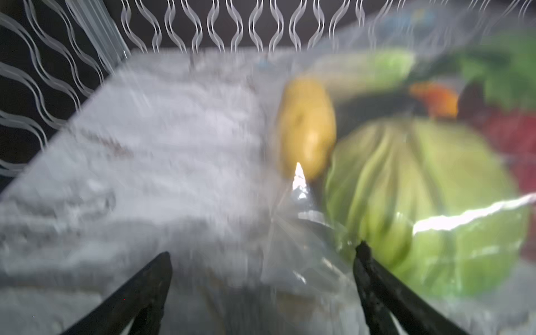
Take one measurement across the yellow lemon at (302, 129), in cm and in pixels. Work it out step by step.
Physical span ≈ 4.5 cm
Edges: (278, 129), (336, 129)
Span in pixels = 336 − 278 = 58 px
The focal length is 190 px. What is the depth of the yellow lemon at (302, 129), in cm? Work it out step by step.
Distance = focal length × physical span ÷ span in pixels = 190 × 4.5 ÷ 58 = 14.7 cm
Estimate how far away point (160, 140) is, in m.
0.215
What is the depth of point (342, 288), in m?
0.128
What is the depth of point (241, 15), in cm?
36.5
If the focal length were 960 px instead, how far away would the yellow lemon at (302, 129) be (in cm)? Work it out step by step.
Distance = focal length × physical span ÷ span in pixels = 960 × 4.5 ÷ 58 = 74.5 cm
